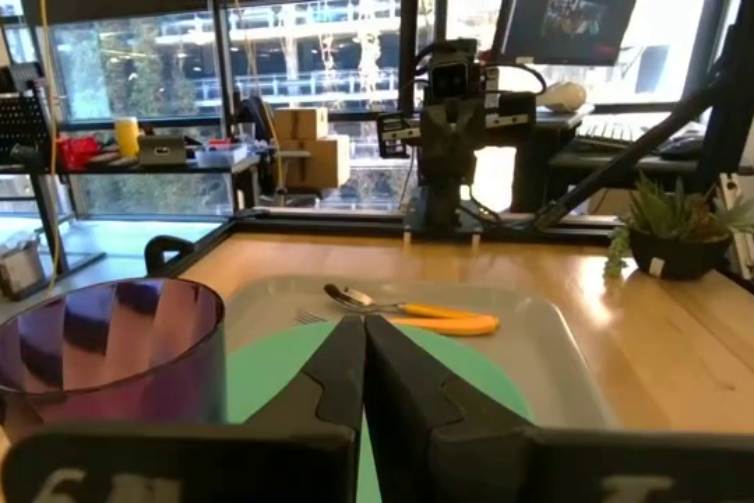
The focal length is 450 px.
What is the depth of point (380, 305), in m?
0.509
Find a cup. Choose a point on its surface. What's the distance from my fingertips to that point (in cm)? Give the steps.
Where the fingertips would meet: pixel (356, 334), depth ≈ 11.0 cm
Cup: pixel (126, 123), depth ≈ 205.1 cm
Ahead = object depth - fingertip depth = 205.1 - 11.0 = 194.1 cm
Right of the fingertips ≈ -87.0 cm
Down from the fingertips ≈ -62.2 cm
Straight-line distance = sqrt(ahead^2 + right^2 + down^2) = sqrt(194.1^2 + (-87.0)^2 + (-62.2)^2) = 221.6 cm
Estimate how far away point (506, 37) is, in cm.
93.3
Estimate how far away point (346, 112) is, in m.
3.039
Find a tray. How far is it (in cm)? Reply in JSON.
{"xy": [532, 350], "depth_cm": 41.6}
